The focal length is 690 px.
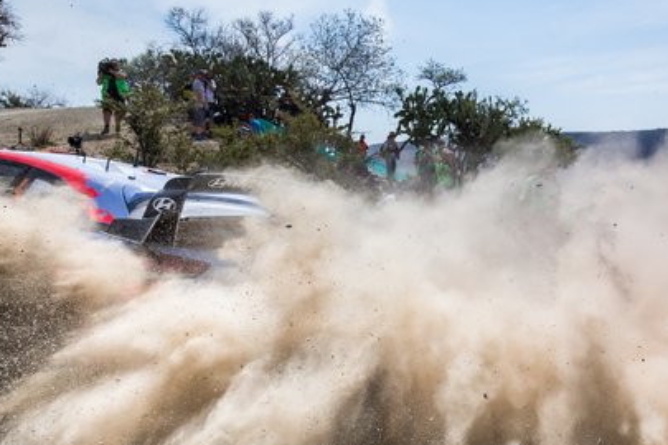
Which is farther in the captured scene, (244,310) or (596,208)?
(596,208)

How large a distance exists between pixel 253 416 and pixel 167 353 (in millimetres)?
641

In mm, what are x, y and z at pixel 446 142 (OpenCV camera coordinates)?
(2553, -1793, 15227)

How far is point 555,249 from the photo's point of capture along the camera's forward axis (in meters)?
4.43

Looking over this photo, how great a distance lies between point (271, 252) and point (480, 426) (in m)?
1.62

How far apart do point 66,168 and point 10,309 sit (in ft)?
3.68

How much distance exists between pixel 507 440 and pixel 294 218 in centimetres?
199

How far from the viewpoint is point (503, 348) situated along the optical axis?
362cm

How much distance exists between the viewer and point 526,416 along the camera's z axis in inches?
134

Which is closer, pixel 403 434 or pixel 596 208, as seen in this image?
pixel 403 434

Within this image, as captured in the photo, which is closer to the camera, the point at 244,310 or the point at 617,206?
the point at 244,310

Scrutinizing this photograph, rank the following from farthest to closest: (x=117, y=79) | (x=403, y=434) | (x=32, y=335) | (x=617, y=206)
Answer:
(x=117, y=79), (x=617, y=206), (x=32, y=335), (x=403, y=434)

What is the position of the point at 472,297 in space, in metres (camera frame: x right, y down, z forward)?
(0.82, 0.44, 3.97)

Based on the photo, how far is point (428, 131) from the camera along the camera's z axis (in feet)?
49.8

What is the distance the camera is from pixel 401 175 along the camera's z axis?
14334 mm

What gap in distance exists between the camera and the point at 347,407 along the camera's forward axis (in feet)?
11.2

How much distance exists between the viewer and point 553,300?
393 centimetres

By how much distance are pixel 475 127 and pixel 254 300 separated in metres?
12.1

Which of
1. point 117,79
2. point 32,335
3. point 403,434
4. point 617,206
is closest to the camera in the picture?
point 403,434

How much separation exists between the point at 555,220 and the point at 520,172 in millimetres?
1927

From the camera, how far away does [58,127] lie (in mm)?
15860

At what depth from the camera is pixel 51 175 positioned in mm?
4871

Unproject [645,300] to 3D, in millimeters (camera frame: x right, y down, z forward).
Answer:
(1903, 478, 4016)
